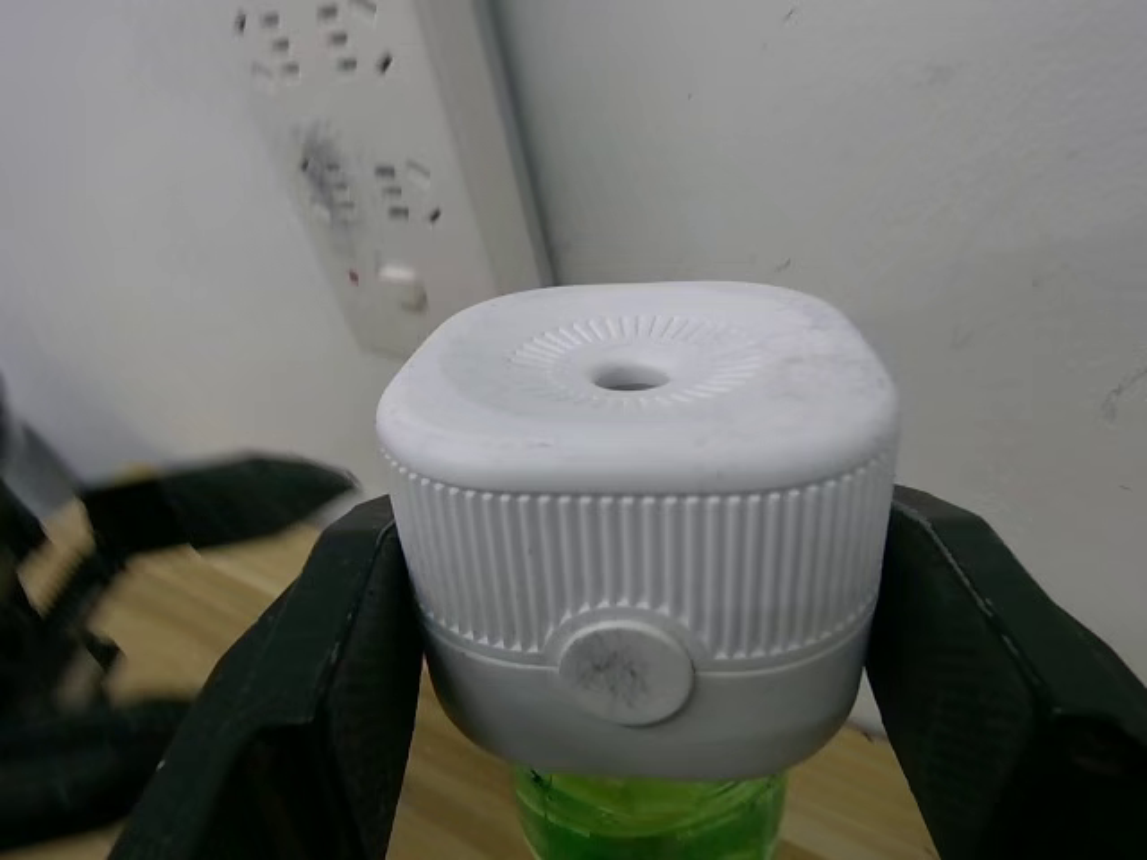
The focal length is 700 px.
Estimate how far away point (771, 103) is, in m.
0.179
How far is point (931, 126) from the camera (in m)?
0.163
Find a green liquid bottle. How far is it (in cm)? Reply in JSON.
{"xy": [649, 812], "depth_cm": 8.1}
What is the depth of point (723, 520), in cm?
6.3
